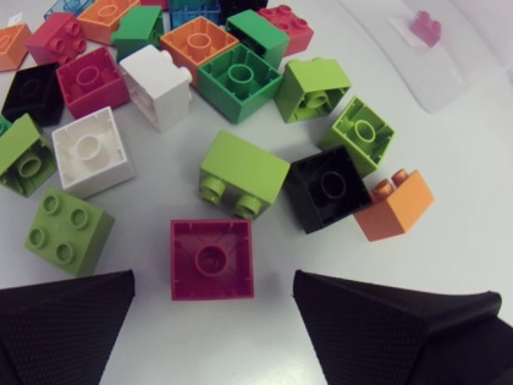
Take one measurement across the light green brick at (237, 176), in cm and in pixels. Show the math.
Real span: about 3.1 cm
Edges: (203, 159), (276, 196)
Span in pixels = sqrt((276 - 203)^2 + (196 - 159)^2) = 82 px
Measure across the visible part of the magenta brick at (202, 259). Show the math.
Real span: about 3.1 cm
Edges: (171, 260), (251, 258)
Span in pixels = sqrt((251 - 171)^2 + (260 - 258)^2) = 80 px
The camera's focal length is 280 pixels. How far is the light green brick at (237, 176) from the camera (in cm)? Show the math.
Distance from the camera = focal length * real span / span in pixels = 280 * 3.1 / 82 = 10.6 cm
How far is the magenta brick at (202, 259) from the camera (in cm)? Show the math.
Distance from the camera = focal length * real span / span in pixels = 280 * 3.1 / 80 = 10.8 cm
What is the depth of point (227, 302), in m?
0.12
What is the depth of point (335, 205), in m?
0.13
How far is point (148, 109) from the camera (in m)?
0.14
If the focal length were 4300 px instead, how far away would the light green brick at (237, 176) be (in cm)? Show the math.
Distance from the camera = focal length * real span / span in pixels = 4300 * 3.1 / 82 = 162.6 cm
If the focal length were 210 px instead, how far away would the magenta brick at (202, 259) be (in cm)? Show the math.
Distance from the camera = focal length * real span / span in pixels = 210 * 3.1 / 80 = 8.1 cm
